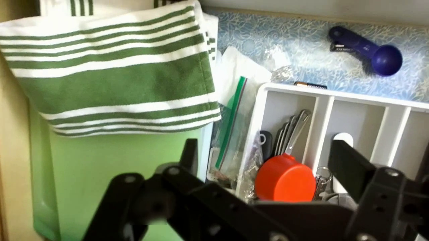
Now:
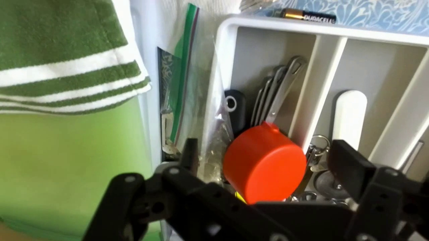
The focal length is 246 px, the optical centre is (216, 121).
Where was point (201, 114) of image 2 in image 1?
[241, 147]
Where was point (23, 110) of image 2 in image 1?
[136, 131]
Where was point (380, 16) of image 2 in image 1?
[353, 87]
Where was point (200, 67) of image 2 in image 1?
[243, 114]
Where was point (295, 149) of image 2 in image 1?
[306, 169]
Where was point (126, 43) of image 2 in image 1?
[214, 91]
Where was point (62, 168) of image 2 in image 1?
hidden
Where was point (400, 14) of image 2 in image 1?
[364, 87]
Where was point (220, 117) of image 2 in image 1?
[255, 145]
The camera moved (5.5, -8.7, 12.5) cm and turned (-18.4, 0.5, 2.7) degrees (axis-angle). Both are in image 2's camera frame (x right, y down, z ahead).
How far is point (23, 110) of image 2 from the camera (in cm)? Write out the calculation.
Match in image 1: (136, 131)
Lens distortion: small
Without the rotation = (136, 131) rotated by (18.4, -0.5, -2.7) degrees = (129, 54)
Parallax in x = 129 - 23 = 106 px
Pixels from centre = 129 - 216 = -87 px
Depth = (focal length × move right - pixels from centre × move ahead) / parallax = (246 × 5.5 - (-87) × 12.5) / 106 = (1353 - (-1087.5)) / 106 = 2440.5 / 106 = 23.0 cm
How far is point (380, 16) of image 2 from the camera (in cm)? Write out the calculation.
Match in image 1: (353, 87)
Lens distortion: small
Without the rotation = (353, 87) rotated by (18.4, -0.5, -2.7) degrees = (361, -7)
Parallax in y = -7 - 16 = -23 px
Pixels from centre = -7 - 121 = -128 px
Depth = (focal length × move down - pixels from centre × move ahead) / parallax = (246 × (-8.7) - (-128) × 12.5) / (-23) = (-2140.2 - (-1600)) / (-23) = -540.2 / (-23) = 23.5 cm
